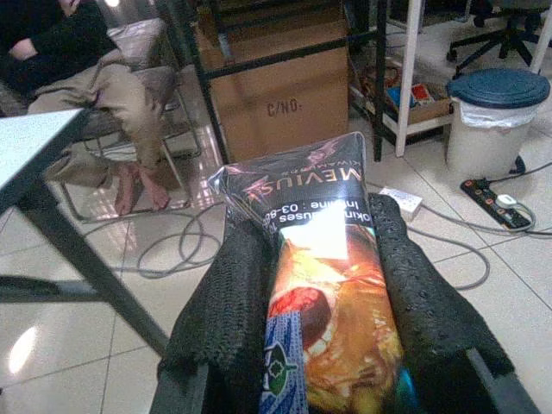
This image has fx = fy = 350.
[INFO] the surface at (x=413, y=399) depth value: 60 millimeters.
[INFO] the surface at (x=119, y=116) z distance from camera: 1006 millimeters.
[INFO] deeper of the surface at (x=73, y=28) and the surface at (x=299, y=395): The surface at (x=73, y=28).
[INFO] nearest pick (the surface at (x=141, y=266), the surface at (x=284, y=285)): The surface at (x=284, y=285).
[INFO] the surface at (x=249, y=329) range from camera: 61 millimeters.
